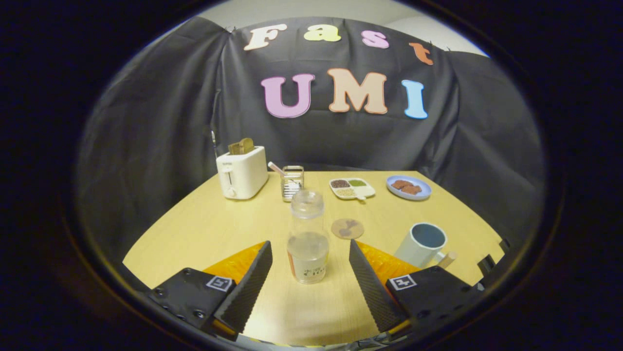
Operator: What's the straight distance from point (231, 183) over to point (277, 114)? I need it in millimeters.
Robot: Approx. 561mm
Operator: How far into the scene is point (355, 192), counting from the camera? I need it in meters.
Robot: Approx. 0.552m
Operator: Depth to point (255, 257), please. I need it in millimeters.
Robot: Approx. 104mm
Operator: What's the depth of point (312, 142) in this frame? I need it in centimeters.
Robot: Approx. 88.4cm
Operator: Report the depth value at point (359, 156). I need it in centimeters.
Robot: Approx. 90.6cm
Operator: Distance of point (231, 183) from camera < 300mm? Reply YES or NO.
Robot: NO
